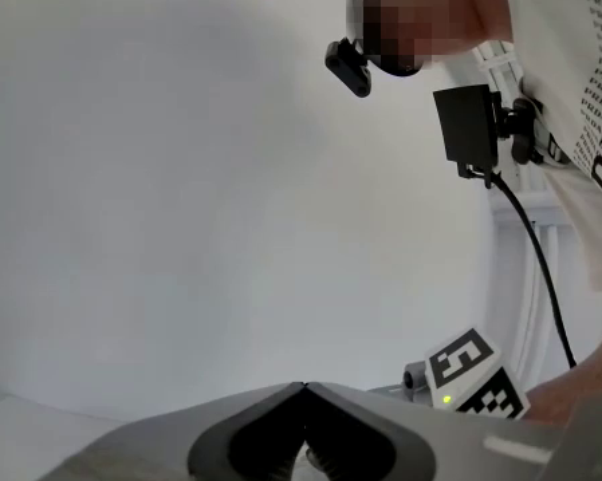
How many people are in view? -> There is one person in view.
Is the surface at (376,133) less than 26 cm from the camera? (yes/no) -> No
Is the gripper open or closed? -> It looks closed.
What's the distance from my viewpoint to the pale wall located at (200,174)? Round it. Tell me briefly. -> It's 29 cm away.
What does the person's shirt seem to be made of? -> The shirt seems to be made of fabric.
